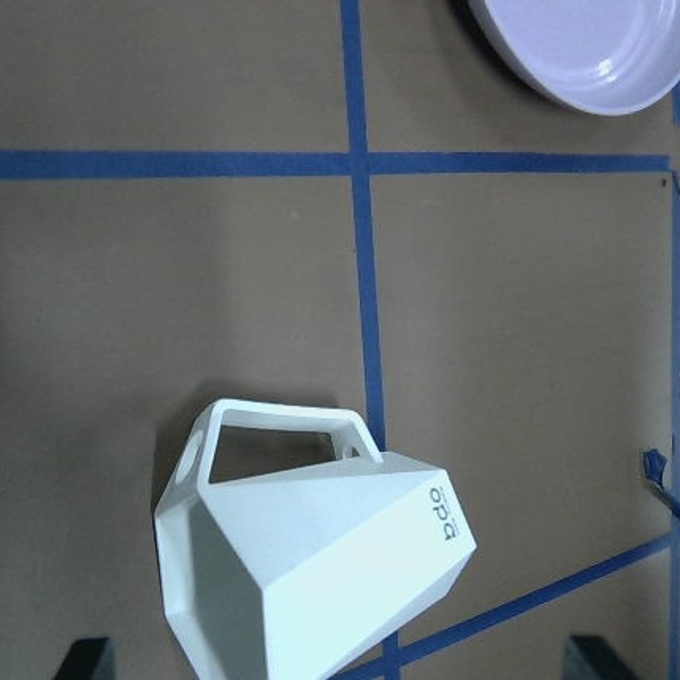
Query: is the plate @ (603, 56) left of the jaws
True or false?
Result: false
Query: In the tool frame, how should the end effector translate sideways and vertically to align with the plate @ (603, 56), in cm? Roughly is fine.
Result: right by 16 / up by 21
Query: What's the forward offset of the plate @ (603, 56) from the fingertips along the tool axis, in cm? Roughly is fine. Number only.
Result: 25
